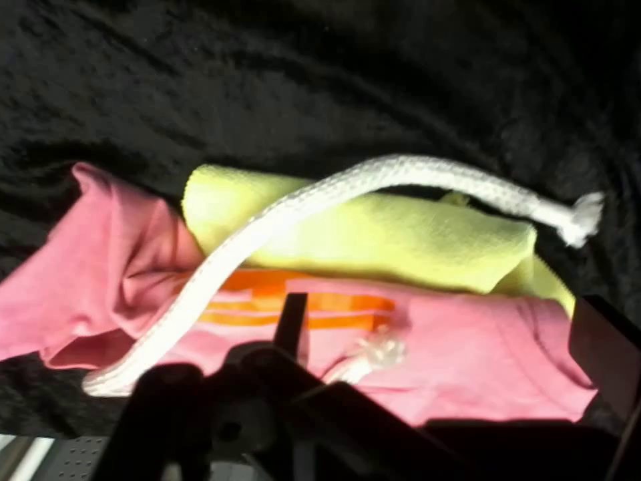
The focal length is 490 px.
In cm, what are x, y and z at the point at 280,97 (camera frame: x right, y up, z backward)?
(-1.8, 6.4, -22.2)

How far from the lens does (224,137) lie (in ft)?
0.80

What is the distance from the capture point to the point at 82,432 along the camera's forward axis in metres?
0.53

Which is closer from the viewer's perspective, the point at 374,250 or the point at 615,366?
the point at 615,366

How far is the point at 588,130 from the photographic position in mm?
214

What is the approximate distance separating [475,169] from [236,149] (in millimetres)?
118

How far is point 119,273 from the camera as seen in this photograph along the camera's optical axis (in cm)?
23.6

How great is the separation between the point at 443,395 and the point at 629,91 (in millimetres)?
168

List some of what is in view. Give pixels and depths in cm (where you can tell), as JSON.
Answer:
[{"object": "pink cloth", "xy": [474, 364], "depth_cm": 23.4}, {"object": "yellow-green cloth", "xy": [361, 241], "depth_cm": 23.8}, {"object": "white rope", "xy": [400, 172]}]

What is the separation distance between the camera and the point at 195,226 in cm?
25.6

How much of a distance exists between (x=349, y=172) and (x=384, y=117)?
0.097 ft

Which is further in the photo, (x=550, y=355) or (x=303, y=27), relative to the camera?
(x=550, y=355)

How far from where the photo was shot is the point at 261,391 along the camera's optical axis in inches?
4.14

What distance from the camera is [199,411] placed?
10.6 cm

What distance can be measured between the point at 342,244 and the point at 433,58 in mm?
94

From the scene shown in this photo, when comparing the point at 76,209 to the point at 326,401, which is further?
the point at 76,209

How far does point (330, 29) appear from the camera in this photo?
197 millimetres

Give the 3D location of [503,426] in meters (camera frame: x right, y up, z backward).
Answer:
(0.036, -0.036, -0.094)
